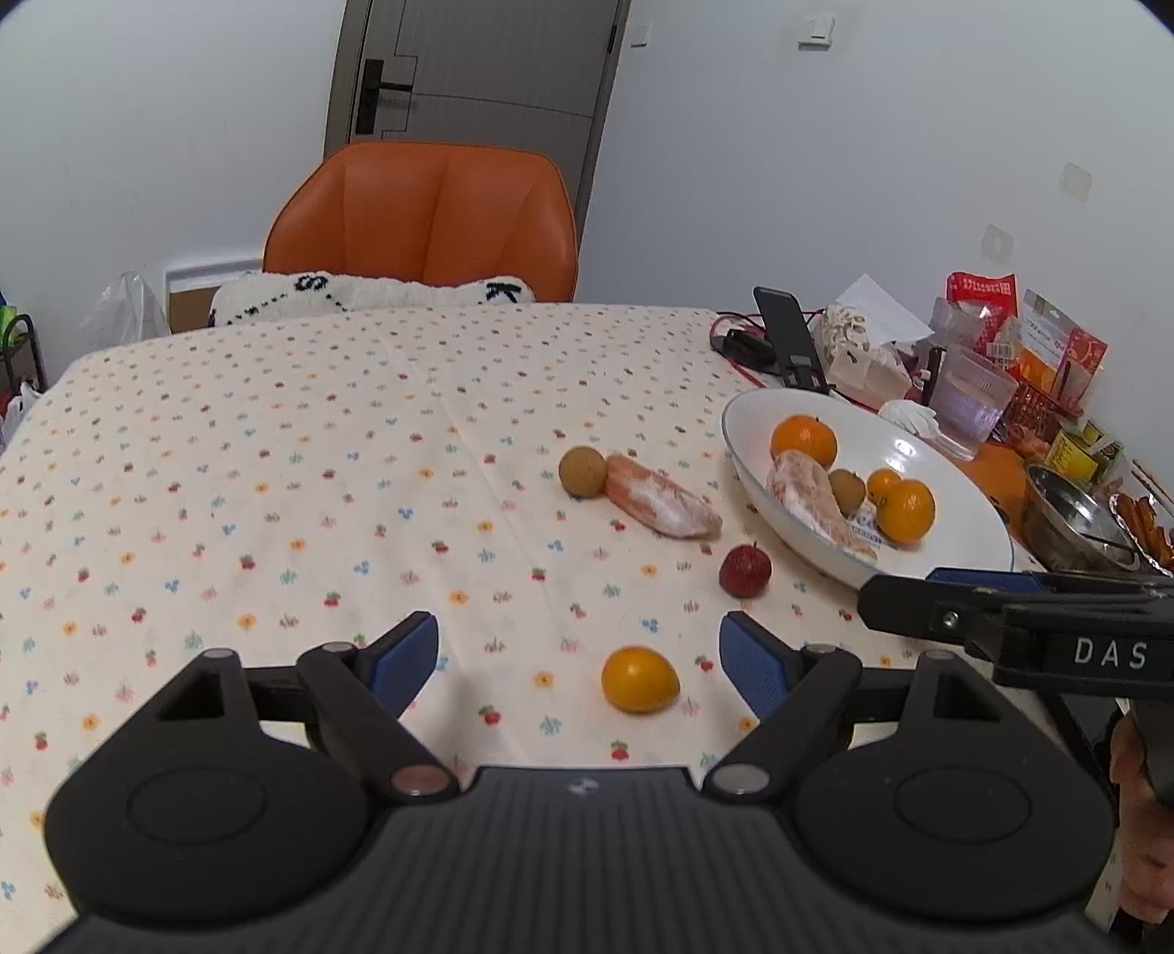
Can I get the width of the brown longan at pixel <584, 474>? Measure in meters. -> 0.025 meters.
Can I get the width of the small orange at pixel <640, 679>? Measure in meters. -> 0.028 meters.
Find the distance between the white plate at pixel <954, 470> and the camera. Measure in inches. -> 13.0 inches.
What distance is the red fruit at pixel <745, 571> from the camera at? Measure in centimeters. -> 23.9 centimeters.
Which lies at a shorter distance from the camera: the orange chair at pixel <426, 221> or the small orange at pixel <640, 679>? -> The small orange.
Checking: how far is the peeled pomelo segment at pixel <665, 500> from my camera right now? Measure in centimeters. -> 26.8 centimeters.
